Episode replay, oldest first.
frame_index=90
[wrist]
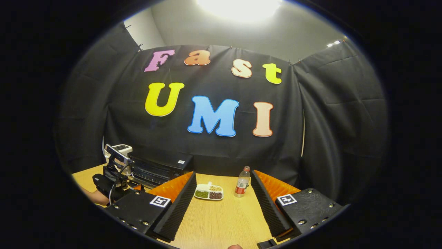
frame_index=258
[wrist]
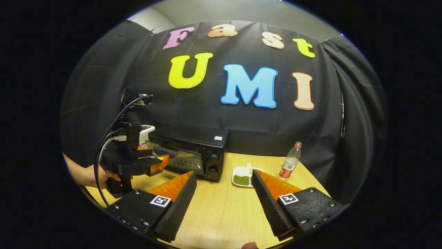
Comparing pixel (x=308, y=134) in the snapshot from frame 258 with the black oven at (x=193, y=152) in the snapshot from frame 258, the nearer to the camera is the black oven at (x=193, y=152) in the snapshot from frame 258.
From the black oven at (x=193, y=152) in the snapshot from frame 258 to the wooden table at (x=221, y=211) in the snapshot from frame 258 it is twenty-four centimetres.
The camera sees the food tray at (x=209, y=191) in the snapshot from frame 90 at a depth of fifty centimetres.
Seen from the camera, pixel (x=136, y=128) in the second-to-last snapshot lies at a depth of seventy-two centimetres.
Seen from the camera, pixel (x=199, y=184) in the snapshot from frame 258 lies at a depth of thirty-eight centimetres.
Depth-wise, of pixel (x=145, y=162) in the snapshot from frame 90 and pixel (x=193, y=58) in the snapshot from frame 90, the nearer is pixel (x=145, y=162) in the snapshot from frame 90.
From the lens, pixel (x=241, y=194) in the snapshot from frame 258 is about thirty-three centimetres away.
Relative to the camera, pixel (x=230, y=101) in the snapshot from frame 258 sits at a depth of sixty-one centimetres.
